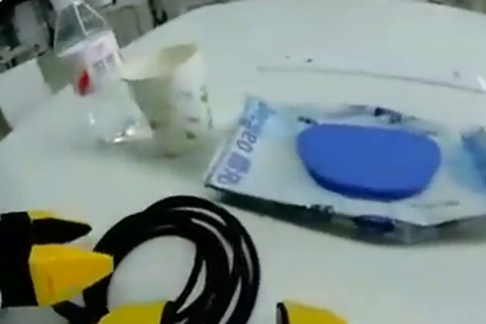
### A curtain drawn sideways across the camera's view hides the white paper cup sooner than the blue lid. Was it drawn from the right or left?
left

### To bring the blue lid into the middle of the view after focusing on the white paper cup, should I tell the operator to pan left or right?
right

### In top-left-origin pixel coordinates, is the y of the blue lid minus the y of the white paper cup positive or negative?
positive

